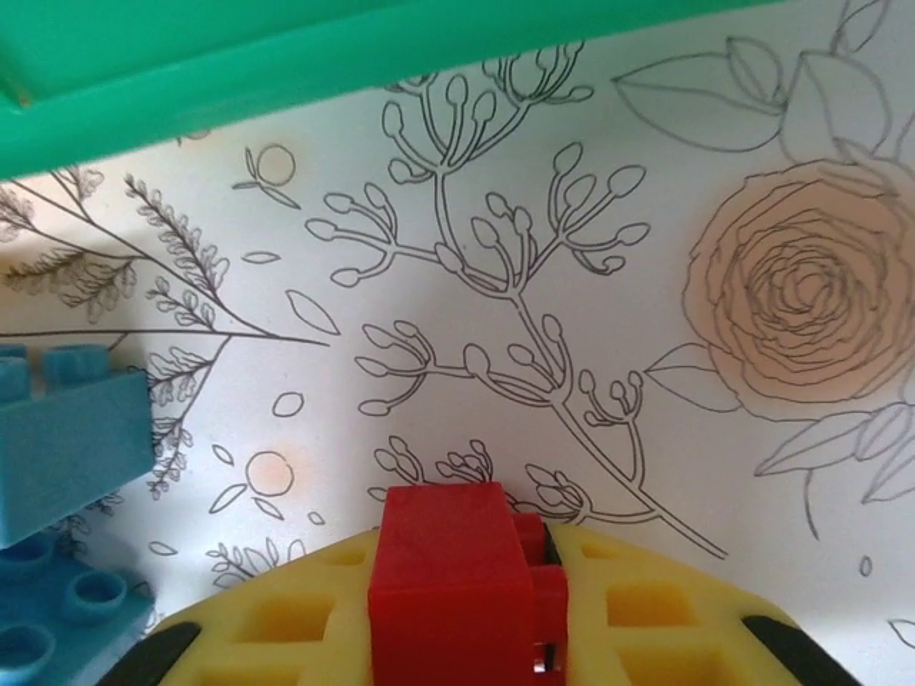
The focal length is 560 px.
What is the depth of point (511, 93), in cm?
8.8
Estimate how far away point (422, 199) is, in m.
0.092
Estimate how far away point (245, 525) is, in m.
0.104
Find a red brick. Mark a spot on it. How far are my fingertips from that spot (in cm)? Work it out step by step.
Where the fingertips would meet: pixel (468, 555), depth ≈ 9.3 cm
Red brick: pixel (446, 570), depth ≈ 6.7 cm
Forward = object depth − fingertip depth = 6.7 − 9.3 = -2.6 cm
Right of the fingertips ≈ -0.3 cm
Down from the fingertips ≈ -0.8 cm
Total distance = √(forward² + right² + down²) = √((-2.6)² + (-0.3)² + (-0.8)²) = 2.7 cm
